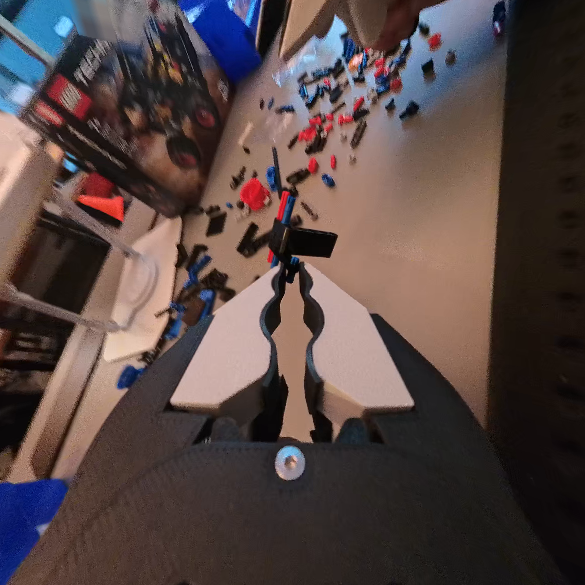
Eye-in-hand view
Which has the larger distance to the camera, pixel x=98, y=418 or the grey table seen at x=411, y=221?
pixel x=98, y=418

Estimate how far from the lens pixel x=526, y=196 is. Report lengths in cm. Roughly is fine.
approx. 14 centimetres

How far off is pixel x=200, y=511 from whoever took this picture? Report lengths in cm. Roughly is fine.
approx. 4 centimetres

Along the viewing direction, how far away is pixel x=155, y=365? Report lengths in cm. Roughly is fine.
approx. 7 centimetres

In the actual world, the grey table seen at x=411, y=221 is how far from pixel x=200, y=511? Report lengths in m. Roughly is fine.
approx. 0.20 metres

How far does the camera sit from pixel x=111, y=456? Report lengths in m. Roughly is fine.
approx. 0.05 metres

